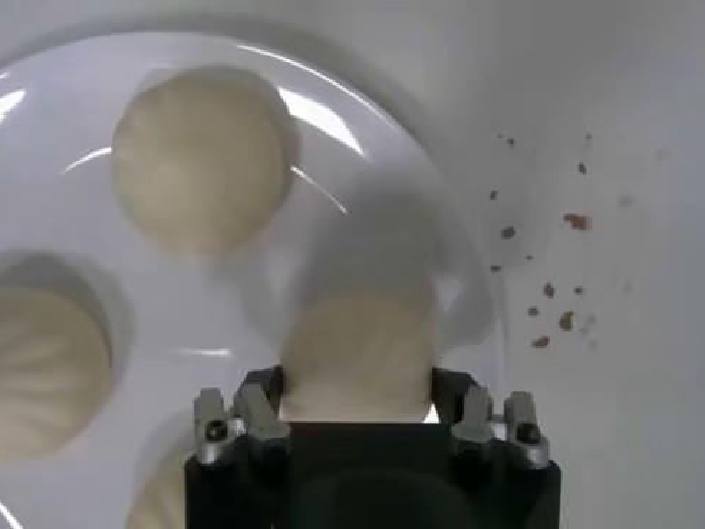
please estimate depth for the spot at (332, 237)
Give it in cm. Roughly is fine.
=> 25
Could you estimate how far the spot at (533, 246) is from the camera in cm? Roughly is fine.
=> 27
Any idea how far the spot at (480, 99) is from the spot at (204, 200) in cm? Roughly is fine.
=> 16
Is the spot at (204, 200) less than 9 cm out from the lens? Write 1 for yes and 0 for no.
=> 0
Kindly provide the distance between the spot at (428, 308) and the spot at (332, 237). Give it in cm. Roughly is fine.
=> 6
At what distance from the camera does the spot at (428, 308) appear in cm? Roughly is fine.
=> 25
